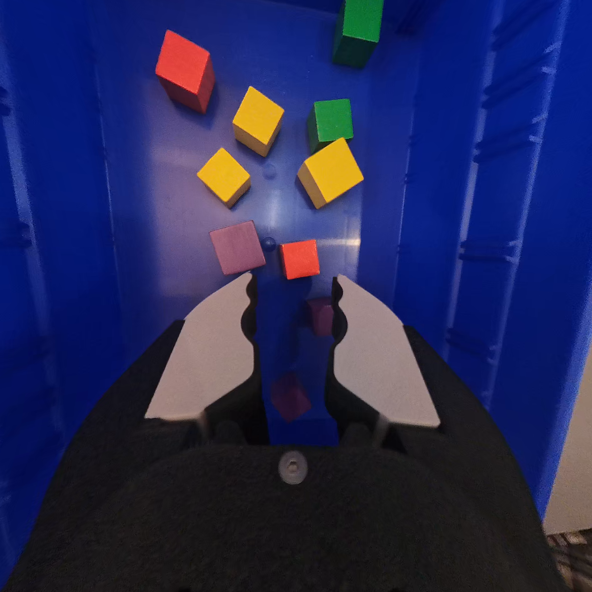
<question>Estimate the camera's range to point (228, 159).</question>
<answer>Estimated at 5 inches.</answer>
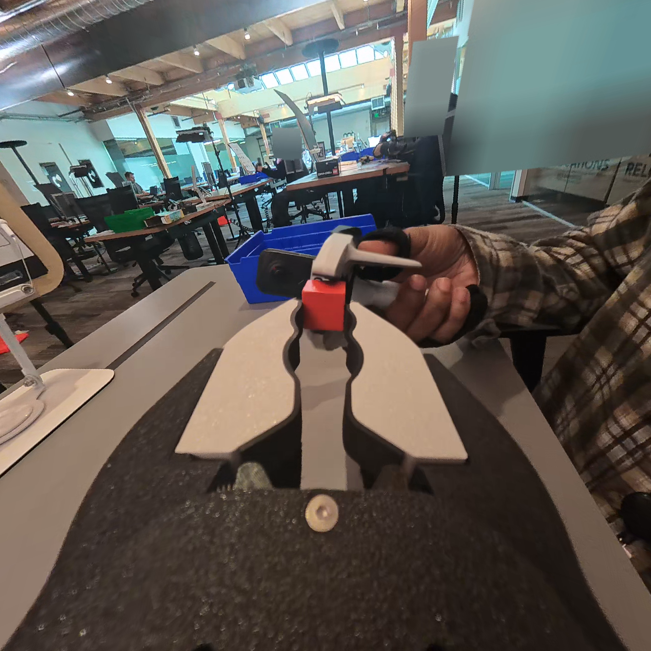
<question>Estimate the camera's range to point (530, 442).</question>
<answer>Estimated at 9 inches.</answer>
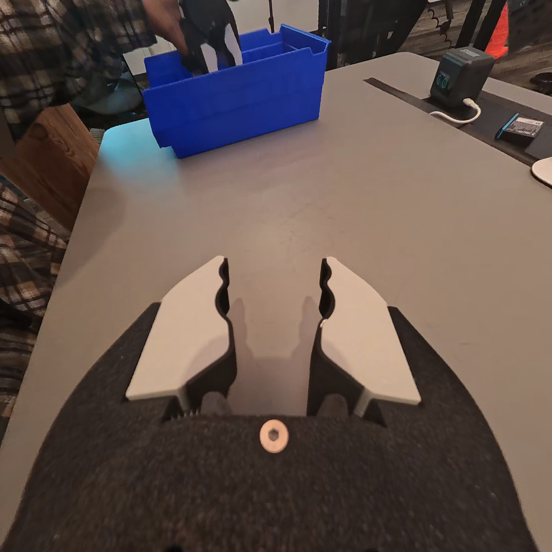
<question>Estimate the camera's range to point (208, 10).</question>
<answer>Estimated at 14 inches.</answer>
